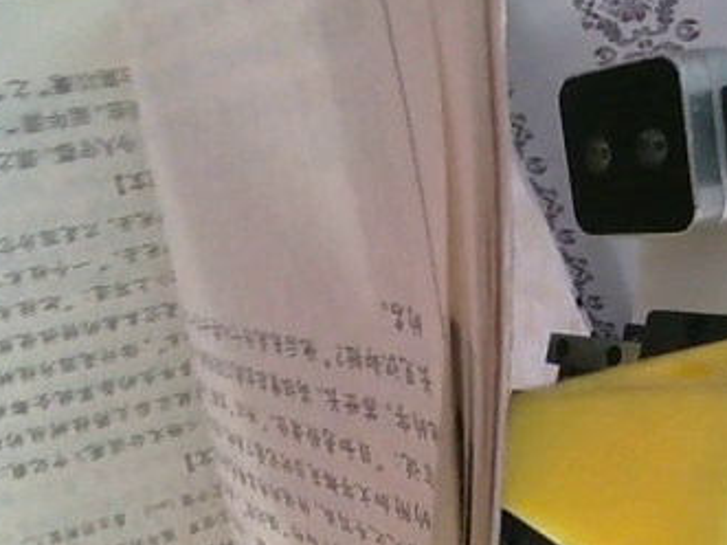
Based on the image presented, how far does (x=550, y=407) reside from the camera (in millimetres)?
120

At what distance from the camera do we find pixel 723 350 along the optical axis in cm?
13.4

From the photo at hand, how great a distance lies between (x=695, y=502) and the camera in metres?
0.111

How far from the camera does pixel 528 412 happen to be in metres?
0.120

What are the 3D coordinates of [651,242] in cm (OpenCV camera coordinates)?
(7.7, -0.8, 22.6)

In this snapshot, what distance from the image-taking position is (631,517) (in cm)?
11.3

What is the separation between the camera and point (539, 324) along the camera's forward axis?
527 millimetres

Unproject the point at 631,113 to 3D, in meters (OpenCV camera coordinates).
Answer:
(0.064, -0.038, 0.202)

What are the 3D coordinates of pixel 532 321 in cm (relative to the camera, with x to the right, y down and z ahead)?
(10.4, 3.0, 52.3)

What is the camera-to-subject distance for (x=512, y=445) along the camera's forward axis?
121mm

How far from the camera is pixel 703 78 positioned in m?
0.190

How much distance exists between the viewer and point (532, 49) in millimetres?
568
